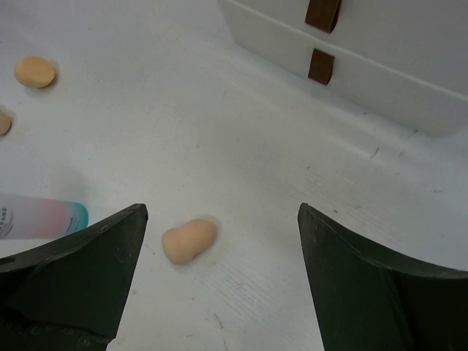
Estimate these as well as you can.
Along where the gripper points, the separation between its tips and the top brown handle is 5 in.
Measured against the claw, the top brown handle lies right.
